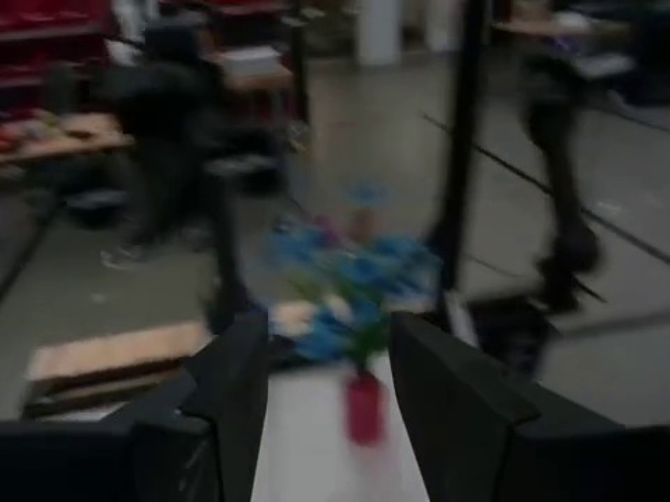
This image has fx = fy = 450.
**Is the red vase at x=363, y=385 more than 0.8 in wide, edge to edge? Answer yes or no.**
yes

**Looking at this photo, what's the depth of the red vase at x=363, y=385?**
The distance from the camera to the red vase at x=363, y=385 is 628 mm.

